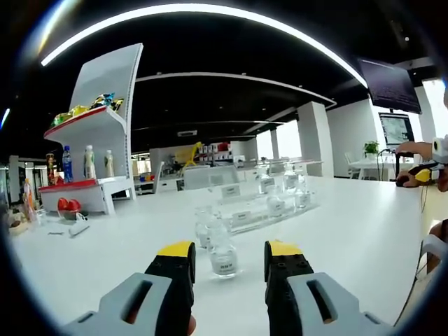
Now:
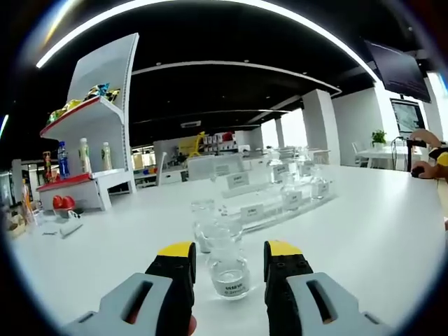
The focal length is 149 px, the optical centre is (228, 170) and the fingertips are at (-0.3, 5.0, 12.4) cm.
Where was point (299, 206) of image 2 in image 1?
[282, 213]
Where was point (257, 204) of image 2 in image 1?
[246, 210]
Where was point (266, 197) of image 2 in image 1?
[254, 205]
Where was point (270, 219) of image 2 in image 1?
[256, 223]
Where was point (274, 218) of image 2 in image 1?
[259, 222]
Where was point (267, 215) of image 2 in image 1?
[254, 220]
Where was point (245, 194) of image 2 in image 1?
[236, 203]
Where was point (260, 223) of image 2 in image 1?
[247, 227]
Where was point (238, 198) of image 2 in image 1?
[231, 205]
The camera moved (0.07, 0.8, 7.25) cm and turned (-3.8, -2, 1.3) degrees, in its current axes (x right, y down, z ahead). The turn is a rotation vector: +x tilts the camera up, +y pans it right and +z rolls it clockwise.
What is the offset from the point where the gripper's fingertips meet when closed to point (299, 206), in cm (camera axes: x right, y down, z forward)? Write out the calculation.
In image 1: (282, 213)
Lens distortion: too large to triangulate
Estimated depth ~ 31.7 cm
Right of the camera ~ 16.7 cm
Down from the camera ~ 8.4 cm
Offset = (right, down, depth) - fingertips = (16.7, 8.4, 31.7) - (-0.3, 5.0, 12.4) = (17.0, 3.4, 19.3) cm
If I closed now, would that point be between the fingertips? no
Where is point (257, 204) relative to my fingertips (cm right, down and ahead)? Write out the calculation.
In image 1: (246, 210)
Lens distortion: small
With the camera's turn undone = (246, 210) rotated by (3.8, 2, -1.3) degrees = (252, 199)
Disparity in x = 252 - 257 = -5 px, too small to triangulate
Estimated depth ~ 29.6 cm
Right of the camera ~ 5.8 cm
Down from the camera ~ 6.9 cm
Offset = (right, down, depth) - fingertips = (5.8, 6.9, 29.6) - (-0.3, 5.0, 12.4) = (6.1, 1.9, 17.2) cm
If I closed now, would that point be between the fingertips? no
